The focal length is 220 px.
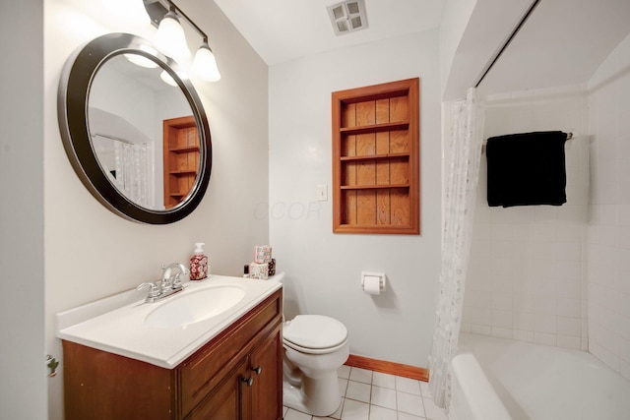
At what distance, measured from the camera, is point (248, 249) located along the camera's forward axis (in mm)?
1604

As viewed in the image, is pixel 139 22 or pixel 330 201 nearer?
pixel 139 22

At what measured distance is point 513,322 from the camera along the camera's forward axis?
55.1 inches

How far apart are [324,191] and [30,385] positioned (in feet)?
5.13

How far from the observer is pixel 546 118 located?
1.35 meters

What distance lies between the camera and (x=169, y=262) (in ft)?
3.38

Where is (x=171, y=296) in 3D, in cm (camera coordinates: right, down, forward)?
(-60, 36, 92)

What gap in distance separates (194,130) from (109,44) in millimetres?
418

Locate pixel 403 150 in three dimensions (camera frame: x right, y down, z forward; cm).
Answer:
(65, -44, 162)

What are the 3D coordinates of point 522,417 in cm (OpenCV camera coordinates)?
(96, 96, 102)

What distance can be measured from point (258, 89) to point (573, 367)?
2.67 m

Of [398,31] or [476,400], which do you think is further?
[398,31]

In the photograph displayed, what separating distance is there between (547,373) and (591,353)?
298 millimetres

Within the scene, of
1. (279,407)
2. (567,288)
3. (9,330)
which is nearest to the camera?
(9,330)

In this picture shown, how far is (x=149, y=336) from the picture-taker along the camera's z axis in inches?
24.6

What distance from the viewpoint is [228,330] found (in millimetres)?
742

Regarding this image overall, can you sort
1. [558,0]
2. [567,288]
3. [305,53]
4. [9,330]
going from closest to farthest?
[9,330], [558,0], [567,288], [305,53]

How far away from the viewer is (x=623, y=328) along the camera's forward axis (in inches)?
43.2

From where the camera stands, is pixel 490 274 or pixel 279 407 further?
pixel 490 274

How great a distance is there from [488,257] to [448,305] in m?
0.47

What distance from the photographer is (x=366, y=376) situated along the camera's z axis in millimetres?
1559

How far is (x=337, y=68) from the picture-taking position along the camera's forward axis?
171 centimetres

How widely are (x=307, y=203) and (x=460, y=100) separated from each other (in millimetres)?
1202
